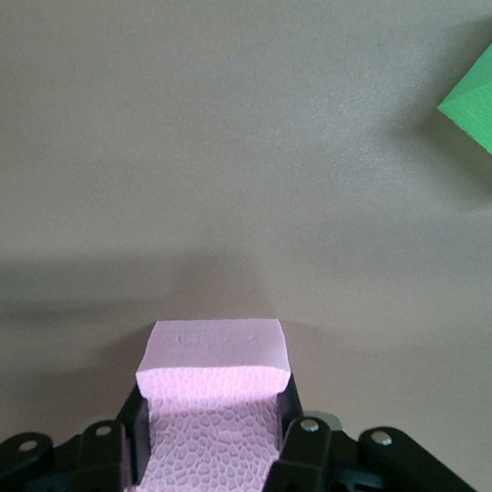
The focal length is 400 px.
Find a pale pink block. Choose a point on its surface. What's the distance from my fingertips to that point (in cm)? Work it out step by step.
Where the fingertips would meet: pixel (216, 391), depth ~ 16.4 cm
Pale pink block: pixel (211, 376), depth ~ 13.2 cm
Ahead = object depth - fingertip depth = 13.2 - 16.4 = -3.2 cm
Right of the fingertips ~ 0.1 cm
Down from the fingertips ~ -1.7 cm
Straight-line distance = sqrt(ahead**2 + right**2 + down**2) = sqrt((-3.2)**2 + 0.1**2 + (-1.7)**2) = 3.6 cm
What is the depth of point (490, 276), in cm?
19.5
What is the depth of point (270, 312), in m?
0.20
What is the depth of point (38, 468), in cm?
10.3
